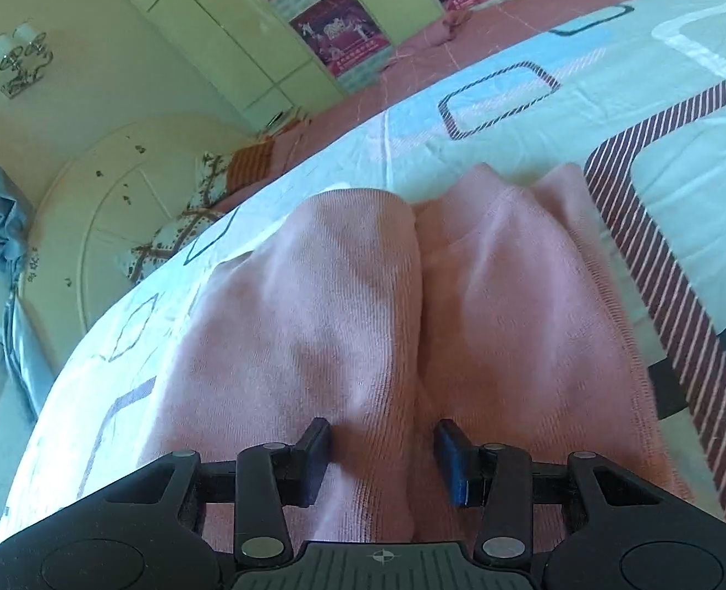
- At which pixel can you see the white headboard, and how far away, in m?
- (104, 214), 1.281 meters
